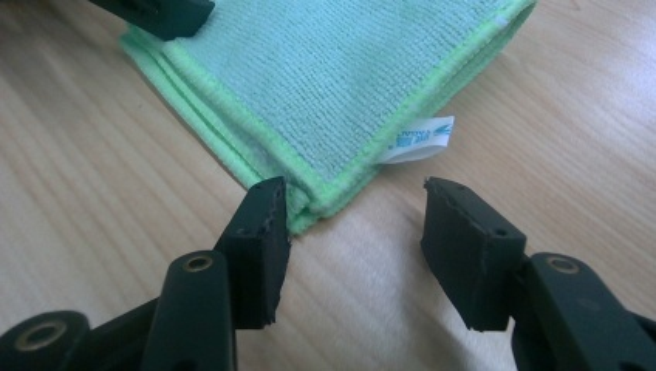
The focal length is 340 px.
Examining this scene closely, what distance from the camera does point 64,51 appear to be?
0.151 meters

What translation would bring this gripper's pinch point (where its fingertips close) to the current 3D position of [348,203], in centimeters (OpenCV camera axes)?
(-0.1, 0.0, 0.4)

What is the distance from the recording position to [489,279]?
0.068 metres

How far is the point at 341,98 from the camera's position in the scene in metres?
0.113

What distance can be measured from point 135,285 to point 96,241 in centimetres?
2.2

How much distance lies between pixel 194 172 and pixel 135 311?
0.069 metres

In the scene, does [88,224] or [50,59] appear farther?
[50,59]

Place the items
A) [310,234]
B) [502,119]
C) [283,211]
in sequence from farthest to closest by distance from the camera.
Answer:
[502,119]
[310,234]
[283,211]

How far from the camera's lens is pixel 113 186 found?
120 mm

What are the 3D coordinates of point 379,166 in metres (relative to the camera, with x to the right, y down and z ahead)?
(0.018, -0.007, 0.117)

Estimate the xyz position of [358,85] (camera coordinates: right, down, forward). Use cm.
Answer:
(1.0, -3.3, 11.3)

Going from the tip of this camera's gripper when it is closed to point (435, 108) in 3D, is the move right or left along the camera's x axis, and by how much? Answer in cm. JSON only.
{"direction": "right", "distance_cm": 3.0}

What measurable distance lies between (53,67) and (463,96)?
0.177 meters

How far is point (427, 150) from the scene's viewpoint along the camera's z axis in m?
0.108

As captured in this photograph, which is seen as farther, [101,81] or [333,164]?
[101,81]

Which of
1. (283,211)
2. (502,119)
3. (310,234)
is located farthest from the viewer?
(502,119)

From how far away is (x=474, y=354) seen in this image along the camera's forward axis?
9.5 cm

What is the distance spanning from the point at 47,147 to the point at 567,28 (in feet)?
0.749

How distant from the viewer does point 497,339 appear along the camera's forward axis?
0.097 m

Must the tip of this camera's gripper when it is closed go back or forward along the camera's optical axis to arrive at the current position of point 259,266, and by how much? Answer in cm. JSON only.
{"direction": "back", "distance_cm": 4.4}

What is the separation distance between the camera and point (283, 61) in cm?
12.0

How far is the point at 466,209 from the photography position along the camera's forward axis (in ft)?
0.244

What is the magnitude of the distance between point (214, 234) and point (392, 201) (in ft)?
0.200

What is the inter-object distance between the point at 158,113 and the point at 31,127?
5.0cm

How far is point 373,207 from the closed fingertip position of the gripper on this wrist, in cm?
0.8

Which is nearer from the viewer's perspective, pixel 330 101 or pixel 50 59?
pixel 330 101

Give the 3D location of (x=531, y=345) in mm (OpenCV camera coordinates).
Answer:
(38, 30, 62)
